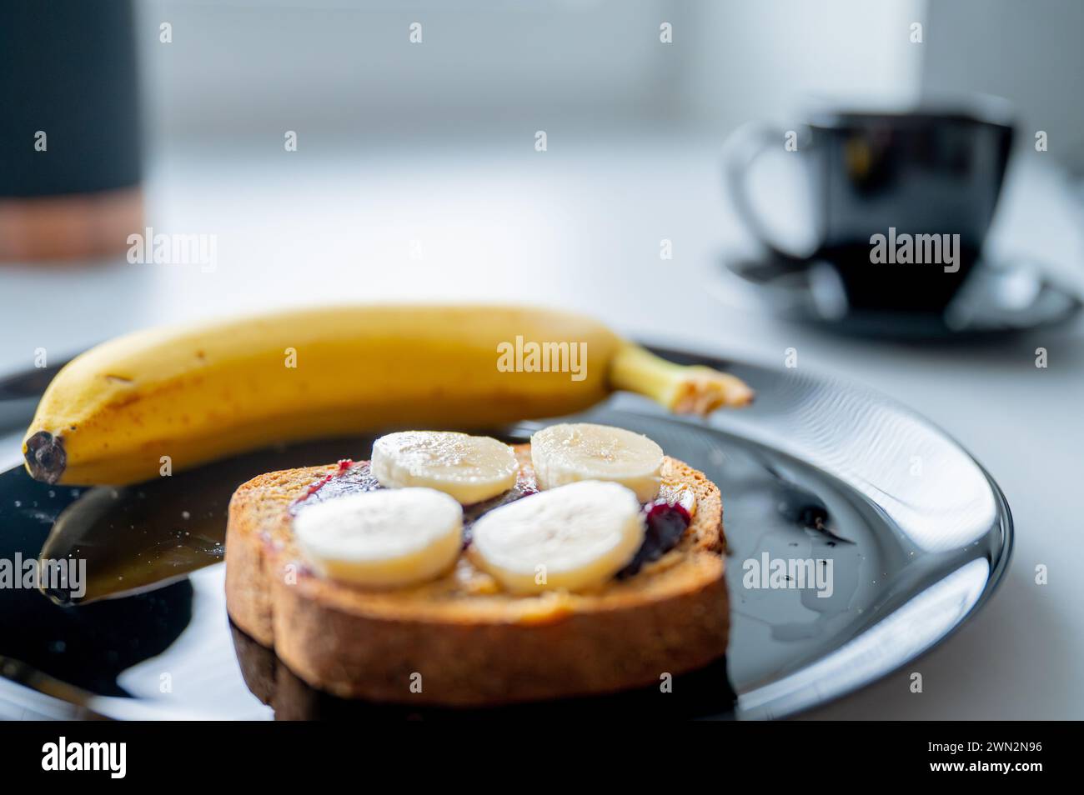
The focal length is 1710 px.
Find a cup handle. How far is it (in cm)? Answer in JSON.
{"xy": [738, 185], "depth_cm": 58.0}
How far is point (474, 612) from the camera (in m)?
0.342
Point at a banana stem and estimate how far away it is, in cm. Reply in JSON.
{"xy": [675, 382], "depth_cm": 45.8}
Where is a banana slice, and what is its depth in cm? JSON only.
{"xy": [560, 537], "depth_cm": 35.4}
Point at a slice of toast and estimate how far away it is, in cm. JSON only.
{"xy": [473, 613], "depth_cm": 34.2}
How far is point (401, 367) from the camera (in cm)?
47.4
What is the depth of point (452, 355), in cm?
47.6
